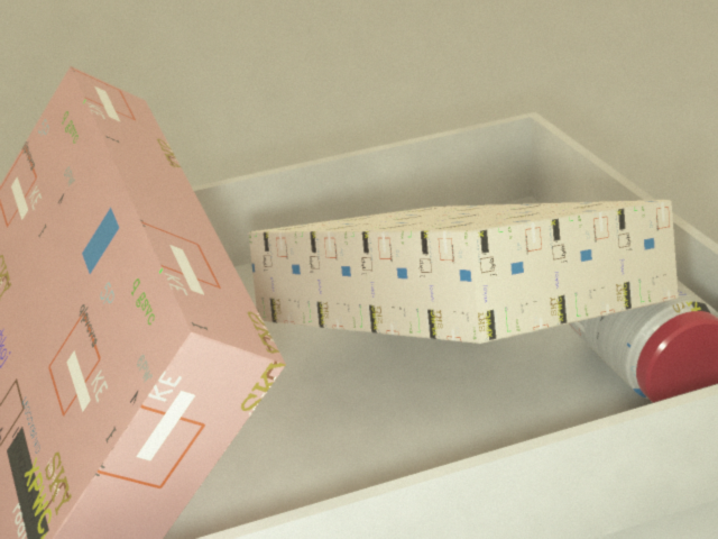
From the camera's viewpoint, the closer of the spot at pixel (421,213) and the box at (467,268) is the box at (467,268).
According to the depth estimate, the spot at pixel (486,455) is 26 in from the camera.
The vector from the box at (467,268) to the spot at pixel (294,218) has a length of 14 in.
